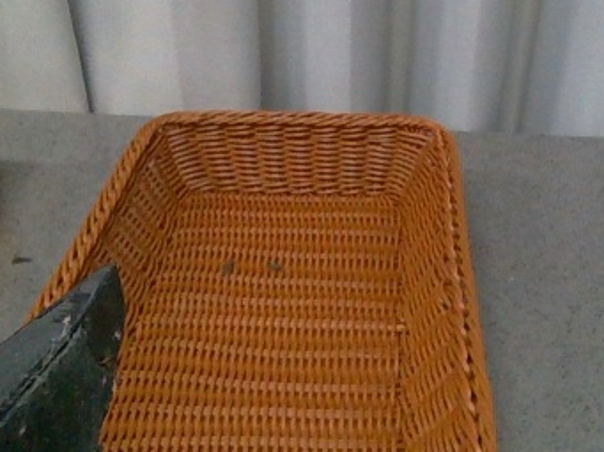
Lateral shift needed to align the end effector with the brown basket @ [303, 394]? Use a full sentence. The sideways correction needed to align the end effector with the brown basket @ [303, 394] is 3.1 cm to the left.
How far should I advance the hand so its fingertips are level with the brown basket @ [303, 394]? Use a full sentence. The remaining forward travel before the fingers are even with the brown basket @ [303, 394] is 19.6 cm.
